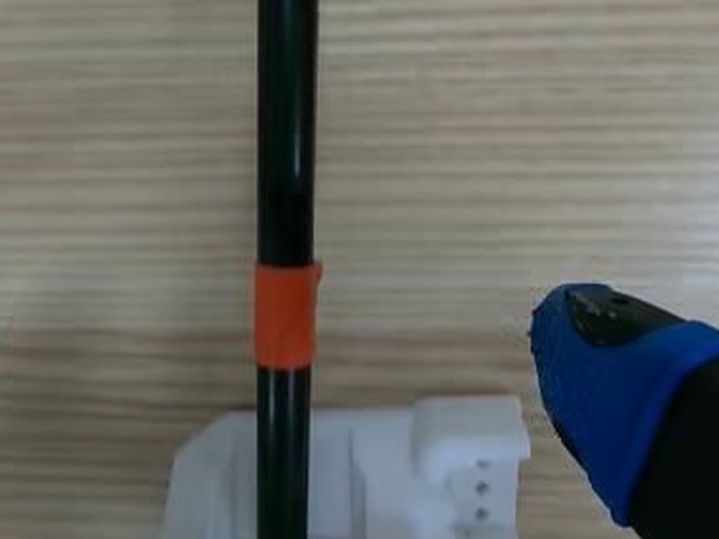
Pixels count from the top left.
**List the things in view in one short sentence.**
A black rod with an orange-red band, a white plastic object and a blue and black gripper finger are seen over a striped wood-grain surface.

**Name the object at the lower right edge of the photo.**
a blue and black gripper finger

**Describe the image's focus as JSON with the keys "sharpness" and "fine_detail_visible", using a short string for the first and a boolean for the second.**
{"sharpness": "soft and slightly blurry", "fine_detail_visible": false}

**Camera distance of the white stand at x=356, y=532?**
It's 17.7 cm away.

